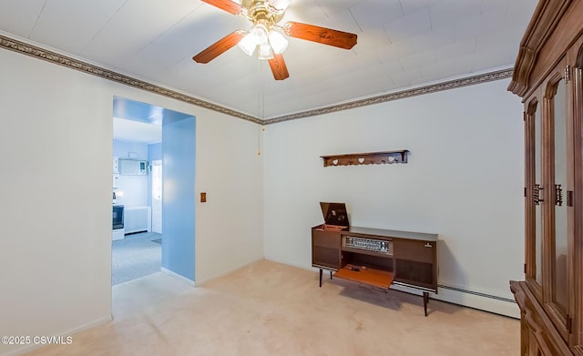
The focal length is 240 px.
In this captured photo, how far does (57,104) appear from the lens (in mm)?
2100

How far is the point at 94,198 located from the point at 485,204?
12.5 feet

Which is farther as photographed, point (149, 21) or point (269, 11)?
point (149, 21)

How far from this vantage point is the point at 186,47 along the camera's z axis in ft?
6.62

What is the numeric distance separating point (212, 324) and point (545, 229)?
2467 millimetres

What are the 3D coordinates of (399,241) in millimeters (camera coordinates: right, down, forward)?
(1108, 654, 2508)

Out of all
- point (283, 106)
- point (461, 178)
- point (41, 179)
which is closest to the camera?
point (41, 179)

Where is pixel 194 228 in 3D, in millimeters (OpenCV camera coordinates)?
(-1255, 648, 3162)

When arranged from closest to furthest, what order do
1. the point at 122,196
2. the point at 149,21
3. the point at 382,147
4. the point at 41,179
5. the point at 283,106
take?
the point at 149,21
the point at 41,179
the point at 382,147
the point at 283,106
the point at 122,196

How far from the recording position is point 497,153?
240 cm

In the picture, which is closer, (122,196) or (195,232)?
(195,232)

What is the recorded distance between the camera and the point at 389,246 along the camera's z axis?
258cm

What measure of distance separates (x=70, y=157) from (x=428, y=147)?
11.7ft

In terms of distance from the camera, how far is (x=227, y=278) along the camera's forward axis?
3369 mm

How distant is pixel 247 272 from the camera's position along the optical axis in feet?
11.7

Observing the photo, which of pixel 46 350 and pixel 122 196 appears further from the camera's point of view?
pixel 122 196

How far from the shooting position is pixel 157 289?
3.01m

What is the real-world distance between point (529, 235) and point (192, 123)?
11.1 feet

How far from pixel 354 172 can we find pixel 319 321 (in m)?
1.83

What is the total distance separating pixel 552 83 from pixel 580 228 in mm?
596

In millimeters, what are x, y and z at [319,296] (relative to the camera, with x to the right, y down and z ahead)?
(320, 1366, 2818)

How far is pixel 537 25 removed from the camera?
38.9 inches

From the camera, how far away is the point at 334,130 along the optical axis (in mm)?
3473
